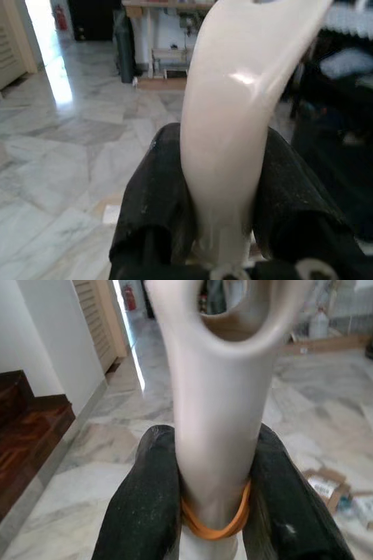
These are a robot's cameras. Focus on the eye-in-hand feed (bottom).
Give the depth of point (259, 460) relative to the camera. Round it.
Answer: 3 inches
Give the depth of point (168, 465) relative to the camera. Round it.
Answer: 3 inches
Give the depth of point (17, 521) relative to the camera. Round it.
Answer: 41 inches
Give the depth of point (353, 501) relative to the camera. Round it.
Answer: 37 inches
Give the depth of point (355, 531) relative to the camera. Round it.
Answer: 35 inches
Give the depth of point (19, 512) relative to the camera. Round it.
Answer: 42 inches
